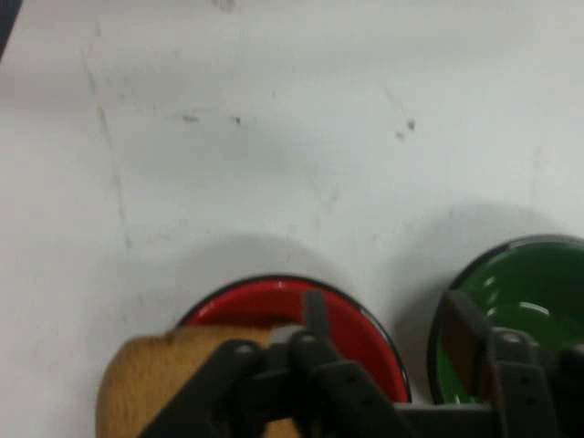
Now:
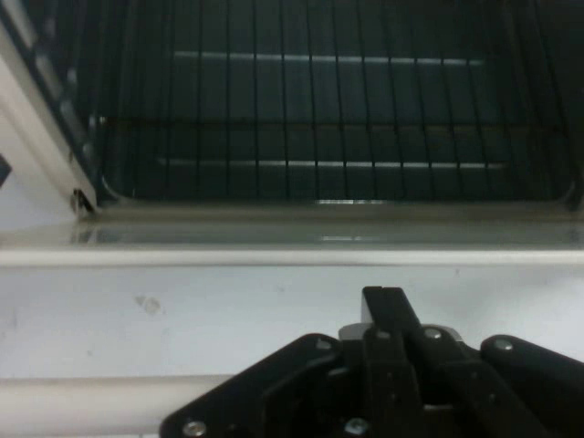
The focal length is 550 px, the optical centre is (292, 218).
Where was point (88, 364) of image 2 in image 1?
[173, 60]
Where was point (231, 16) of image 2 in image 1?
out of view
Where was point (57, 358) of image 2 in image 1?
[143, 57]
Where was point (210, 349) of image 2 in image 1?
[288, 35]
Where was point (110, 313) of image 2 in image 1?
[185, 13]
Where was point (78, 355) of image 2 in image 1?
[162, 53]
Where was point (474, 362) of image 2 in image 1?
on the gripper
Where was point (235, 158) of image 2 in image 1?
out of view
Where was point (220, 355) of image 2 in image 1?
[299, 39]
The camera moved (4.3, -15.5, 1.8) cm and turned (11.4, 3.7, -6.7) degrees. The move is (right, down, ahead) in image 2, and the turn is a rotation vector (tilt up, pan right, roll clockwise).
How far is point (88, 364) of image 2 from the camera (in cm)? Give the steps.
Same point in image 1: (173, 60)
Lens distortion: small
Without the rotation = (173, 60) rotated by (-11.4, -3.7, 6.7) degrees = (153, 157)
Disparity in y = 157 - 364 = -207 px
Pixels from centre = 157 - 218 = -61 px
Depth = (focal length * move down - pixels from centre * move ahead) / disparity = (550 * (-15.5) - (-61) * 1.8) / (-207) = (-8525 - (-109.8)) / (-207) = -8415.2 / (-207) = 40.7 cm
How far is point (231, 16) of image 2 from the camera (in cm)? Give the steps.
Same point in image 1: out of view, so can't triangulate
Estimated depth ~ 52.3 cm
